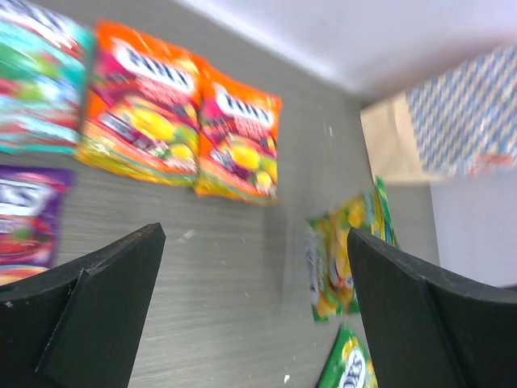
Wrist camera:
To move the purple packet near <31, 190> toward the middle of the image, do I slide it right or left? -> right
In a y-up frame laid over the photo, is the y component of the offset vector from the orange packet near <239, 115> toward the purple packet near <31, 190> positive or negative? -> negative
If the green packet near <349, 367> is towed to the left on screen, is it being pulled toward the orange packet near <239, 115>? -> yes
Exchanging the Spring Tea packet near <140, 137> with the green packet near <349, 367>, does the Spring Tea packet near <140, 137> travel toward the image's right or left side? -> right
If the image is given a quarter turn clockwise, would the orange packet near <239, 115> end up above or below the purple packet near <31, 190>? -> below
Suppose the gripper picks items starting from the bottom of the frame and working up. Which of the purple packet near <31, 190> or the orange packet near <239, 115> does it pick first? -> the purple packet
